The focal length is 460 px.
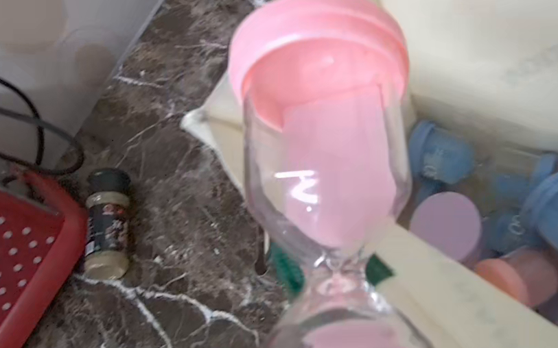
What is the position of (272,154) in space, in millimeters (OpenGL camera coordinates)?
(0, 4, -106)

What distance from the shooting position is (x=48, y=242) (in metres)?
0.51

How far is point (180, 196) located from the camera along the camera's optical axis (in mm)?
520

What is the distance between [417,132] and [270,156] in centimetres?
24.3

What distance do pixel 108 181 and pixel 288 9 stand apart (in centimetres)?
46.8

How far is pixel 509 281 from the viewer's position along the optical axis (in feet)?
0.82

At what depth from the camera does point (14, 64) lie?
2.123ft

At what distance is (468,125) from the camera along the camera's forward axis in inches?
12.22

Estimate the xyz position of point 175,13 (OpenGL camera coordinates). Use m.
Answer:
(-0.129, 0.199, -0.656)

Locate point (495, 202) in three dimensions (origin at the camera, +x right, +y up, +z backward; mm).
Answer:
(160, -19, -314)

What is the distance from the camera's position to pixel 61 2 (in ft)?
2.18

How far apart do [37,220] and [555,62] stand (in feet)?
1.57

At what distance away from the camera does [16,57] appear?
2.122ft

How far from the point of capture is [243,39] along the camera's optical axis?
0.10 meters

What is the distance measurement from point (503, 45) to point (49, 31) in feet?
1.98

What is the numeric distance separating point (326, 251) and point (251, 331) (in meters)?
0.34

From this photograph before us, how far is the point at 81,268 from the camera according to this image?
547mm
